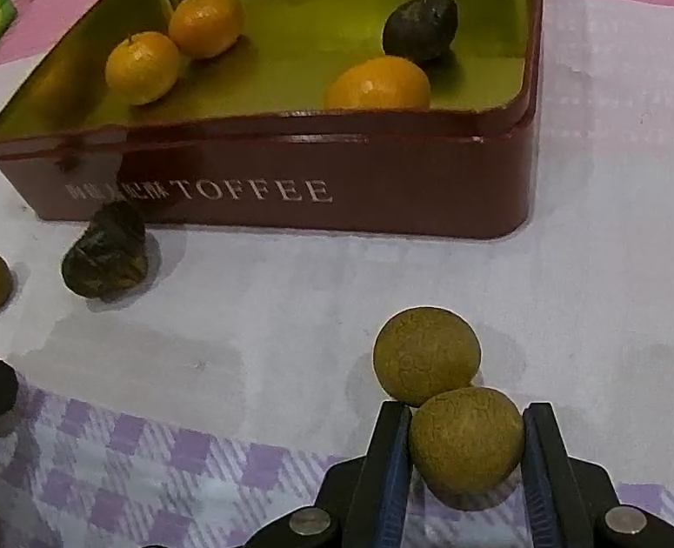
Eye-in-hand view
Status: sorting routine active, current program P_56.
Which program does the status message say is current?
The current program is P_56.
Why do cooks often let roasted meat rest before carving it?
Resting helps the meat hold on to its juices when it is cut.
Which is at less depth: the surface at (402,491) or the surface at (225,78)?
The surface at (402,491).
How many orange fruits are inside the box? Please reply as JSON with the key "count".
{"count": 3}
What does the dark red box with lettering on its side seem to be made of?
It seems to be made of painted metal, like a tin.
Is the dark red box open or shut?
It is open.
